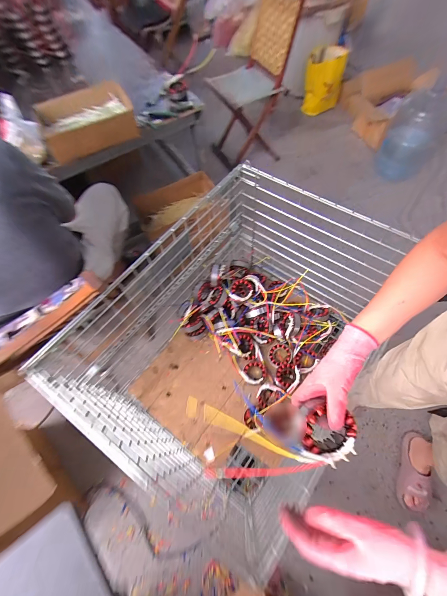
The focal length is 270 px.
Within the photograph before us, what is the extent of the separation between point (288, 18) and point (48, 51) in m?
1.089

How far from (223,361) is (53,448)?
2.391 feet

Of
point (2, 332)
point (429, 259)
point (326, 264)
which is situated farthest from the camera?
point (326, 264)

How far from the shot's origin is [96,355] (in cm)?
78.4

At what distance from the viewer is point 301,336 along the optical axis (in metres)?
1.018

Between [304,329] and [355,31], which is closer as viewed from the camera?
[304,329]

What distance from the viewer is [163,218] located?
1272 mm

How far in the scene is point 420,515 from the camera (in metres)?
0.870

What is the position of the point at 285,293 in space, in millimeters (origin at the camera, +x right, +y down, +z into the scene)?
(253, -14, 1087)

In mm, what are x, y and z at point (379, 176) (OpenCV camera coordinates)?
(911, -708, 1585)

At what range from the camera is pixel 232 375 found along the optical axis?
100.4 cm

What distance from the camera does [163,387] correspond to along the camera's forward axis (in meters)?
0.996

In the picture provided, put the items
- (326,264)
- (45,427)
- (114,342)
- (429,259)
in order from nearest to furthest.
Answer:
(429,259) → (114,342) → (326,264) → (45,427)

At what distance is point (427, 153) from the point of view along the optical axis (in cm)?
160.0

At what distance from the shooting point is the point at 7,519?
59.0 cm

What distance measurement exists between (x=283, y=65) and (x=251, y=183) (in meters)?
0.906

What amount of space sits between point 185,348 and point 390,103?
184.2cm

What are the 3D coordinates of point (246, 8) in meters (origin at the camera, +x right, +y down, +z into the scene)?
(0.160, -2.025, 1.968)

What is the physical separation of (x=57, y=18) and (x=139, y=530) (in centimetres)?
251.3

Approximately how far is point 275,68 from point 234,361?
1.408m

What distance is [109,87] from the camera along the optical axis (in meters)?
1.005

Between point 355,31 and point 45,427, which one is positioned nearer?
point 45,427

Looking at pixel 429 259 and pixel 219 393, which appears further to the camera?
pixel 219 393
